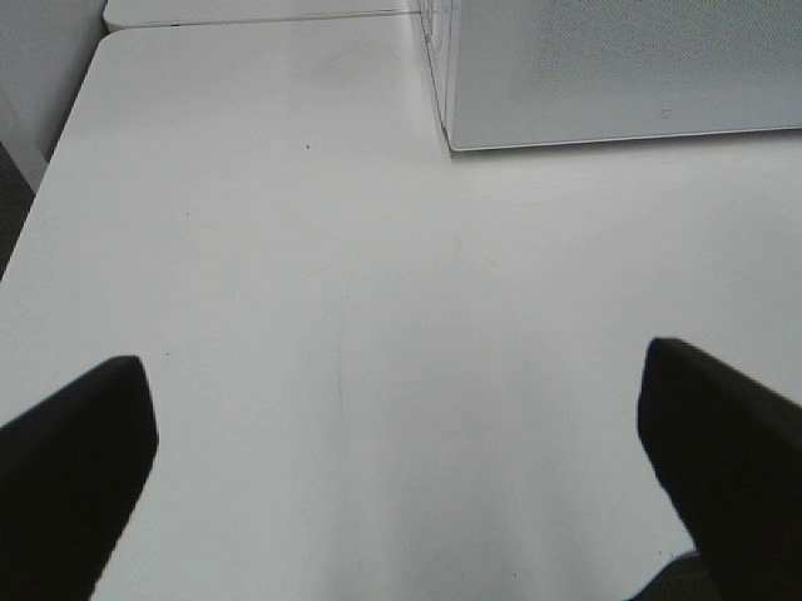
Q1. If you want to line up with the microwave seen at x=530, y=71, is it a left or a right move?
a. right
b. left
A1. a

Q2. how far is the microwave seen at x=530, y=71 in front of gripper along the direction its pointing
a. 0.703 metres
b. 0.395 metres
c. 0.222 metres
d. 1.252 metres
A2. b

